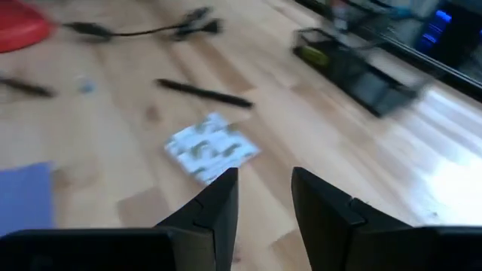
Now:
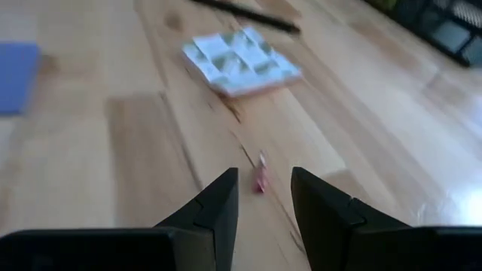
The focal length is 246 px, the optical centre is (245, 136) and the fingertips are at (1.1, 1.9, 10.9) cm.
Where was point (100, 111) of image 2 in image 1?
[113, 214]
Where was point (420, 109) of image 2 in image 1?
[344, 162]
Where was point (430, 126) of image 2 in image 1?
[350, 175]
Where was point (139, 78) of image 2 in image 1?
[135, 178]
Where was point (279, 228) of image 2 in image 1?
out of view
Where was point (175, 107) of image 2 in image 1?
[168, 200]
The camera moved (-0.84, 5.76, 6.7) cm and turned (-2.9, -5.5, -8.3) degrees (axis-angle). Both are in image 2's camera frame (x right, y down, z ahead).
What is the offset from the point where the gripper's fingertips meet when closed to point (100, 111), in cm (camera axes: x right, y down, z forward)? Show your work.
Same point in image 1: (113, 214)
Lens distortion: small
Corrected for the turn = (113, 214) rotated by (2.9, 5.5, 8.3) degrees = (135, 180)
Shift in y = 180 − 111 = 69 px
Pixels from centre = 180 − 136 = 44 px
Depth = (focal length × move down − pixels from centre × move ahead) ÷ shift = (246 × 5.76 − 44 × 6.7) ÷ 69 = (1416.96 − 294.8) ÷ 69 = 1122.16 ÷ 69 = 16.3 cm
Right of the camera ≈ -9.8 cm
Down from the camera ≈ -1.6 cm
Offset = (right, down, depth) − fingertips = (-9.8, -1.6, 16.3) − (1.1, 1.9, 10.9) = (-10.9, -3.5, 5.4) cm
Is that point where the fingertips would close? no
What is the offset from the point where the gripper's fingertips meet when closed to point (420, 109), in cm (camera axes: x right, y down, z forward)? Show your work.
Same point in image 1: (344, 162)
Lens distortion: small
Corrected for the turn = (344, 162) rotated by (2.9, 5.5, 8.3) degrees = (368, 167)
Shift in y = 167 − 109 = 58 px
Pixels from centre = 167 − 136 = 31 px
Depth = (focal length × move down − pixels from centre × move ahead) ÷ shift = (246 × 5.76 − 31 × 6.7) ÷ 58 = (1416.96 − 207.7) ÷ 58 = 1209.26 ÷ 58 = 20.8 cm
Right of the camera ≈ 15.0 cm
Down from the camera ≈ -2.3 cm
Offset = (right, down, depth) − fingertips = (15.0, -2.3, 20.8) − (1.1, 1.9, 10.9) = (13.9, -4.2, 9.9) cm
Is that point where the fingertips would close? no
